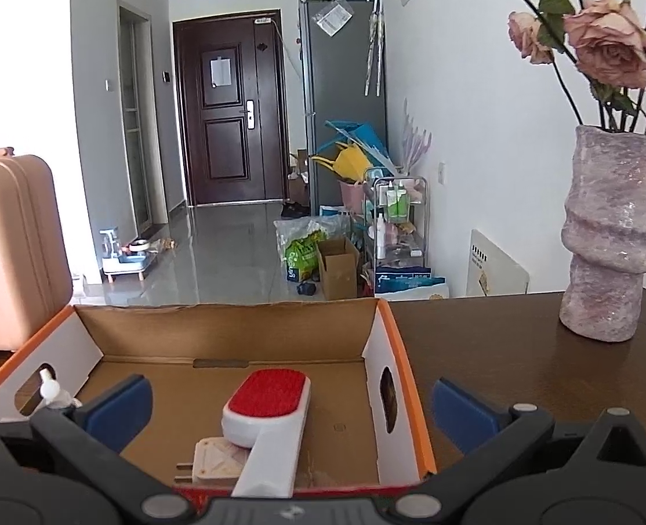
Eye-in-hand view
1. Need depth of the spot at pixel (267, 57) from the camera. Reply in plain English.
The spot at pixel (267, 57) has a depth from the camera of 4.2 m.
2. Need depth of the spot at pixel (247, 284) from the camera. Reply in plain English.
The spot at pixel (247, 284) has a depth from the camera of 2.6 m.
3. Need depth of the spot at pixel (413, 118) from the camera. Reply in plain English.
The spot at pixel (413, 118) has a depth from the camera of 2.1 m.
